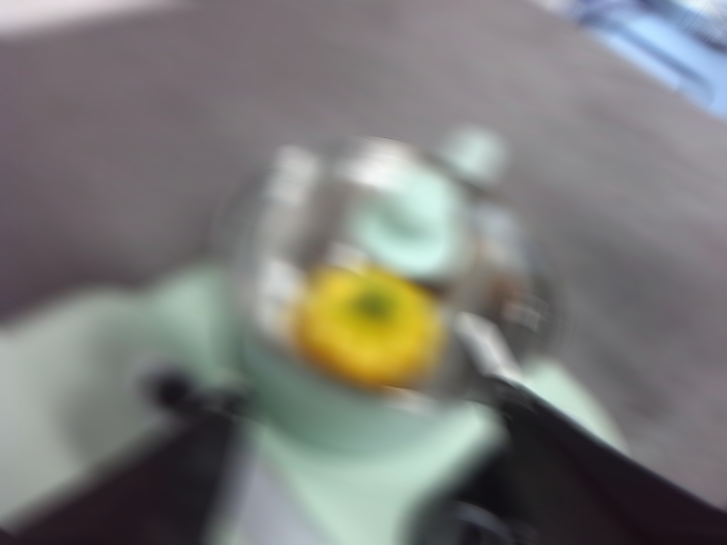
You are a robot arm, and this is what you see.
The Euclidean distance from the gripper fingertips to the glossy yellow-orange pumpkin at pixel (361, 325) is 12.1 cm.
